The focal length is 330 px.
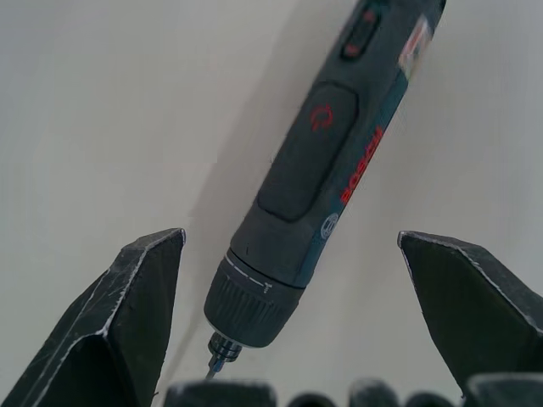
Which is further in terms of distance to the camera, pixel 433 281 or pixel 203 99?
pixel 203 99

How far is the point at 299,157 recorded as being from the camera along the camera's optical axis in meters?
0.124

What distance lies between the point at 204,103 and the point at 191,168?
0.104ft

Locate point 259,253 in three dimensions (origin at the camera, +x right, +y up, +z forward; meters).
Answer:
(-0.006, -0.021, 0.129)

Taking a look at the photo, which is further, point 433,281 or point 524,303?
point 433,281

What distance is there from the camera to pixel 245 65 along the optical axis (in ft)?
0.515

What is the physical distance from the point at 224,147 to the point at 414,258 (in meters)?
0.100

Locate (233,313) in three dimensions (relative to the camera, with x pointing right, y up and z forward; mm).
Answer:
(-16, -45, 130)

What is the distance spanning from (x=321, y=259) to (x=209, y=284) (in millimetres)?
59

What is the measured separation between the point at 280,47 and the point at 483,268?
0.418ft

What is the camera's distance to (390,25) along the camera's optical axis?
0.120 metres

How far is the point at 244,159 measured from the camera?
0.527 ft

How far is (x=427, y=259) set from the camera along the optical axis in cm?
8.9

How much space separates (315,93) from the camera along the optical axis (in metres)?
0.127

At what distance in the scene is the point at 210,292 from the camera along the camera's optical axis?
134mm

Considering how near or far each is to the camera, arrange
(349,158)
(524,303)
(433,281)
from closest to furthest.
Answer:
(524,303), (433,281), (349,158)

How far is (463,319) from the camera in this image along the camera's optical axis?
0.074 metres

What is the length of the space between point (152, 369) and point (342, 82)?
0.107 m

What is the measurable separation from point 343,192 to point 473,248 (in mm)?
55

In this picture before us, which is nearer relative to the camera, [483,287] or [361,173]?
[483,287]

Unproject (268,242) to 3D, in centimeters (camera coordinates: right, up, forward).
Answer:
(-0.2, -1.6, 12.8)

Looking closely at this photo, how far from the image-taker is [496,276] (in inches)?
2.68

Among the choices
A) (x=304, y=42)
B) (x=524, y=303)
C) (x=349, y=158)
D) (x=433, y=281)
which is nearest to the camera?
(x=524, y=303)
